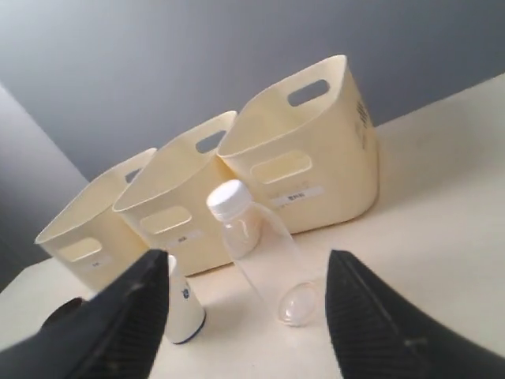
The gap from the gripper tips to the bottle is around 9.5 inches.
